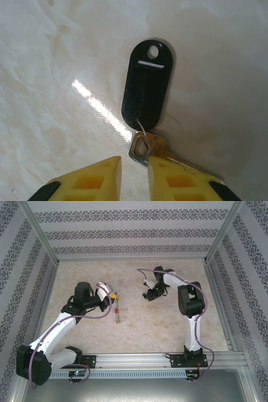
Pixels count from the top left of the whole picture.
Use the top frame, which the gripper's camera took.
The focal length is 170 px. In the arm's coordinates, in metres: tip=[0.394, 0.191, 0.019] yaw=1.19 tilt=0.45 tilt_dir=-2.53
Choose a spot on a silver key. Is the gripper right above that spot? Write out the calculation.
Silver key: at (144, 151)
Going straight down, the gripper lands at: (139, 158)
Gap right in the image ≈ 0.003 m
Gap up in the image ≈ 0.006 m
Image right, in the arm's axes = (cos(yaw), sin(yaw)) = (cos(1.19), sin(1.19)) = (0.372, 0.928)
Image up, in the arm's axes = (-sin(yaw), cos(yaw)) = (-0.928, 0.372)
Move = gap right × image right + gap up × image up = 0.003 × (0.372, 0.928) + 0.006 × (-0.928, 0.372) = (-0.004, 0.005) m
Target = tip + move = (0.394, 0.191) + (-0.004, 0.005) = (0.390, 0.196) m
Distance to move = √((-0.004)² + 0.005²) = 0.006 m
Lined up (within 0.02 m)? 0.006 < 0.02, so yes
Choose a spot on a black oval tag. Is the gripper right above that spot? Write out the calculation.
Black oval tag: at (147, 90)
Going straight down, the gripper lands at: (139, 158)
Gap right in the image ≈ 0.006 m
Gap up in the image ≈ 0.042 m
Image right, in the arm's axes = (cos(yaw), sin(yaw)) = (cos(1.19), sin(1.19)) = (0.372, 0.928)
Image up, in the arm's axes = (-sin(yaw), cos(yaw)) = (-0.928, 0.372)
Move = gap right × image right + gap up × image up = 0.006 × (0.372, 0.928) + 0.042 × (-0.928, 0.372) = (-0.037, 0.021) m
Target = tip + move = (0.394, 0.191) + (-0.037, 0.021) = (0.357, 0.212) m
Distance to move = √((-0.037)² + 0.021²) = 0.043 m
Lined up (within 0.02 m)? 0.043 ≥ 0.02, so no
